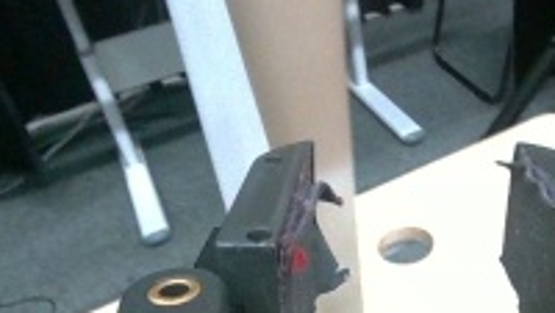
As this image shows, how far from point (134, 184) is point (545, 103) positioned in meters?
1.16

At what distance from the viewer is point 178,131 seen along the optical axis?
1.87m

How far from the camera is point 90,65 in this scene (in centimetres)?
153.6

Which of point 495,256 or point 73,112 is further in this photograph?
point 73,112

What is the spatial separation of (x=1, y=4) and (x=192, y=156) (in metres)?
0.68

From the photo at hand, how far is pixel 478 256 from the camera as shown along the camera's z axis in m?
0.48

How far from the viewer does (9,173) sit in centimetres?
182.7

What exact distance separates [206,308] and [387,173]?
1.51 meters

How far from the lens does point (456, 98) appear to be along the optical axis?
5.823ft

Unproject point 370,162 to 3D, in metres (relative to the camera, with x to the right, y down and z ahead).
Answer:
(0.252, 0.015, 1.598)

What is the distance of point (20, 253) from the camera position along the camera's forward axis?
5.055 ft

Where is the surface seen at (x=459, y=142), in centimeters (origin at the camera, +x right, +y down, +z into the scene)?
(49.3, -3.8, 158.6)

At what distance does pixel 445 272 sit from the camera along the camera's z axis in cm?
47.5

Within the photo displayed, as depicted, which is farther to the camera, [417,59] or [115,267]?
[417,59]

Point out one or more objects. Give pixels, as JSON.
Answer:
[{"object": "post", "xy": [276, 9]}]

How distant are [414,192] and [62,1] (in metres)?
1.14

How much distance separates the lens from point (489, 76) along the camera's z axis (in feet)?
6.06

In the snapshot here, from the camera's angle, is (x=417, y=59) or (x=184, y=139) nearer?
(x=184, y=139)
